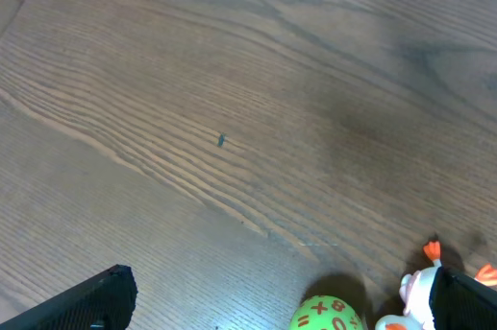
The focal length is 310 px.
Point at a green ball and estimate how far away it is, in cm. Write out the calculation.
Location: (328, 324)
Endpoints: (290, 320), (360, 320)
Size in the image = 360 - 290 = 70 px
True size ≈ 5.9 cm
Distance = focal length × true size / size in the image = 310 × 5.9 / 70 = 26.1 cm
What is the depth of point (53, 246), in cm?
35.6
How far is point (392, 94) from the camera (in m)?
0.343
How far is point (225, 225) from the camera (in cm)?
33.6
